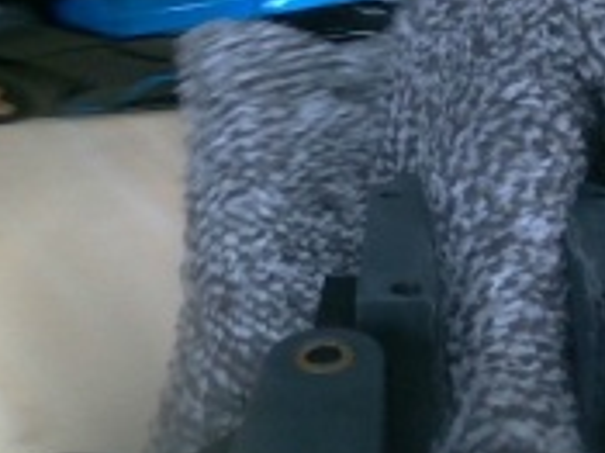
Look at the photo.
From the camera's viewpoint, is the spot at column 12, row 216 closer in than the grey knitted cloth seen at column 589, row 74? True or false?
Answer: false
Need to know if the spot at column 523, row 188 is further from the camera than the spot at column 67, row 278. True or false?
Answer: false
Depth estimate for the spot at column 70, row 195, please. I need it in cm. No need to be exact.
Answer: ~15 cm
